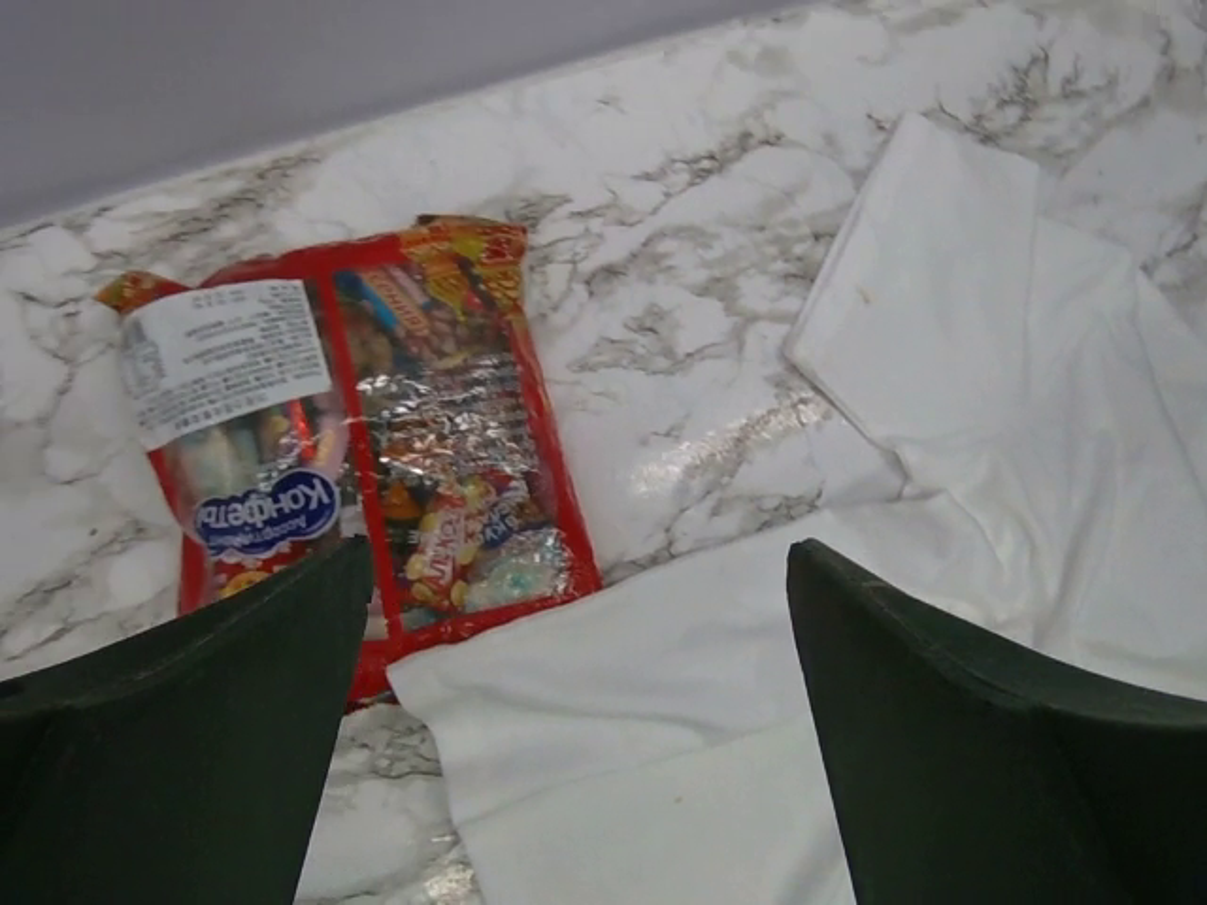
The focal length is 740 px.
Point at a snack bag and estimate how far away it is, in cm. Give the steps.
Pixel: (329, 394)
Edge pixels: (308, 250), (396, 659)
Apparent size = √((396 - 308)² + (659 - 250)²) = 418 px
Actual size ≈ 19.9 cm
Depth = focal length × actual size / apparent size = 740 × 19.9 / 418 = 35.2 cm
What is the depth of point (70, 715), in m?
0.067
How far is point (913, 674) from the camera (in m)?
0.089
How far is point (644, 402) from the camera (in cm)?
42.1
